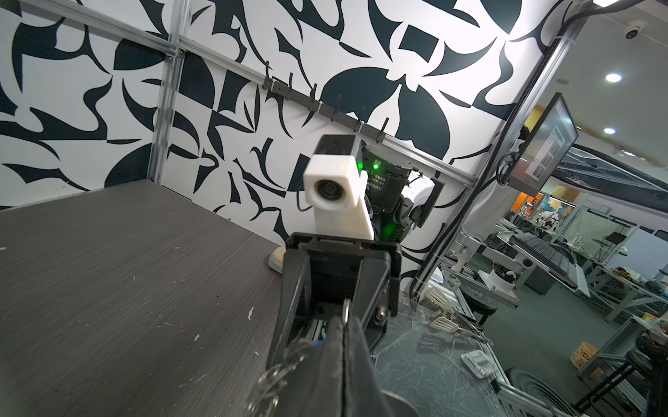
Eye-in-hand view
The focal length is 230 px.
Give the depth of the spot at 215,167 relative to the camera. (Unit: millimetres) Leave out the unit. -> 834
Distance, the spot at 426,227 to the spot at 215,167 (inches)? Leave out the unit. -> 29.9
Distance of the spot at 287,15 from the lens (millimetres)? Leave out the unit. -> 687
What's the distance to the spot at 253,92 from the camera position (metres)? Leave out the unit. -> 0.752
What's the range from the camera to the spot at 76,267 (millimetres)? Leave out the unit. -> 456
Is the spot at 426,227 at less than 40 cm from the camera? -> no
